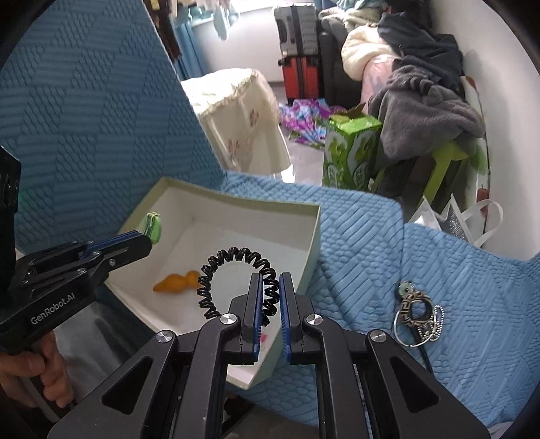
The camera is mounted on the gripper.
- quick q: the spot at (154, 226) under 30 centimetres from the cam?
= Yes
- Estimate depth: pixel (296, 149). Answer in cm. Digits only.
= 109.2
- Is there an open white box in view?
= Yes, an open white box is sitting on the bed.
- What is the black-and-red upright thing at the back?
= It looks like a suitcase.
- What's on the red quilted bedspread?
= The bedspread is blue, not red, and it has a white box and some jewelry-like bands on it.
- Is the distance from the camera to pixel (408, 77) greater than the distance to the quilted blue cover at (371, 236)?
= Yes
